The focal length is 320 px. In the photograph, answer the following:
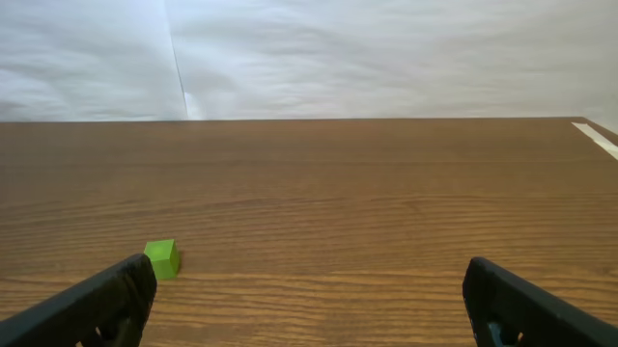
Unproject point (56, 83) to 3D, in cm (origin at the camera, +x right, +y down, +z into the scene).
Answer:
(-47.5, -17.6, 58.7)

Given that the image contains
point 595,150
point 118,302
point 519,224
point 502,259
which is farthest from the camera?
point 595,150

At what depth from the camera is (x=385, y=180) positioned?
44.5cm

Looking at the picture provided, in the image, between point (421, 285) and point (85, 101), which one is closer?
point (421, 285)

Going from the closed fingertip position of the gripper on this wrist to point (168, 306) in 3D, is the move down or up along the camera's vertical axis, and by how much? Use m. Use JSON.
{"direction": "down", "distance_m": 0.086}

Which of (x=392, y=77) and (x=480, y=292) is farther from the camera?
(x=392, y=77)

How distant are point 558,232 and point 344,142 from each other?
318 mm

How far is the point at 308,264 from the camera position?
0.320 meters

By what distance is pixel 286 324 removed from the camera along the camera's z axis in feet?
0.867

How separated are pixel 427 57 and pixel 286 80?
0.258 metres

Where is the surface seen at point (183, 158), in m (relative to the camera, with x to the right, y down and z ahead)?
(-0.199, -0.029, 0.499)

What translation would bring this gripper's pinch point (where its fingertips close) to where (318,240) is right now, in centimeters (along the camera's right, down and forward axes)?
(0.9, 4.1, 25.0)

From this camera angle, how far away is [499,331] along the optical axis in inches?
3.31

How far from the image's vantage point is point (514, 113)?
623mm

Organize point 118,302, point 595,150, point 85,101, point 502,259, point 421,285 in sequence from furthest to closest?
point 85,101, point 595,150, point 502,259, point 421,285, point 118,302

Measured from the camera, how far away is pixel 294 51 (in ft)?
1.826

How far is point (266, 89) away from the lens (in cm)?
59.4

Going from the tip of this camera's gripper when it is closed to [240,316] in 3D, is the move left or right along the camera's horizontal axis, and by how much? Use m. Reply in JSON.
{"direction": "left", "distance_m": 0.059}

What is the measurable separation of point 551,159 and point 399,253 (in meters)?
0.347

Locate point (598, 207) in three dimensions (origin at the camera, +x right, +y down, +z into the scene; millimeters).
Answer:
(364, 39, 393)

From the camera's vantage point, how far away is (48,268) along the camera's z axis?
0.315 metres

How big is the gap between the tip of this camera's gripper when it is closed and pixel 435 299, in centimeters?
23.4

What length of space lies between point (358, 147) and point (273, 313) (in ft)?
1.068

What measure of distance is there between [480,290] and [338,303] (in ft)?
0.690

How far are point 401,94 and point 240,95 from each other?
306mm

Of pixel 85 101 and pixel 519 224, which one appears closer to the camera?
pixel 519 224

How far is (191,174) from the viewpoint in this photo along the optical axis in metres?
0.459
